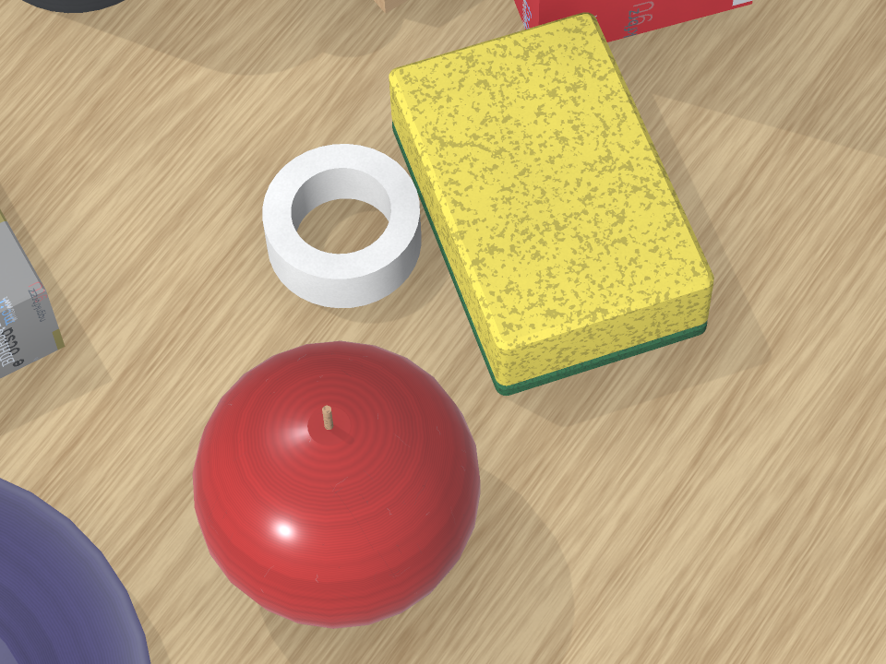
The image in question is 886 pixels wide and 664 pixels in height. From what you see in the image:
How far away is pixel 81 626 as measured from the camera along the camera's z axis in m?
0.722

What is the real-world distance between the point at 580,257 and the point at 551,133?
4.6 cm

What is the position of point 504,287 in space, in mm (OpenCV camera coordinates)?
(19, -14, 750)

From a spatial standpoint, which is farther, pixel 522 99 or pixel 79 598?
pixel 522 99

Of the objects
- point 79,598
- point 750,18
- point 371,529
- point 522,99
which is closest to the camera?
point 371,529

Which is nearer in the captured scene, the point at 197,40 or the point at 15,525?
the point at 15,525

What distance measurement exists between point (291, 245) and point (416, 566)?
13.4 cm

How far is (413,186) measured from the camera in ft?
2.574

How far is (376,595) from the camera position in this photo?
68.8cm

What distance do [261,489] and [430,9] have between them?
0.228 m

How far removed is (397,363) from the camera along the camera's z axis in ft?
2.305

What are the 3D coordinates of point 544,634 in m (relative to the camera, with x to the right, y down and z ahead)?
(0.030, 0.090, 0.732)

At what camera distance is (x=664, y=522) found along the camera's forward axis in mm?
748

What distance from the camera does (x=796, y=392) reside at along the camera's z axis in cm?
76.8

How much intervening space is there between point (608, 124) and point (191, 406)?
6.26 inches

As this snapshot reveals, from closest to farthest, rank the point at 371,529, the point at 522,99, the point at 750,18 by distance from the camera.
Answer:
the point at 371,529 < the point at 522,99 < the point at 750,18

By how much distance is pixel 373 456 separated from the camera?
0.678m

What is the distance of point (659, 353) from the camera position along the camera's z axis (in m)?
0.776

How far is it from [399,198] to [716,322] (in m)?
0.109

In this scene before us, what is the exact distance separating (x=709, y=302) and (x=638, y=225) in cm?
3.3

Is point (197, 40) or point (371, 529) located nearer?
point (371, 529)

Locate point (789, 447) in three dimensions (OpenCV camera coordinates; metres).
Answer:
(0.107, 0.036, 0.759)

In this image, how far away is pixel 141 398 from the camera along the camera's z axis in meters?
0.772
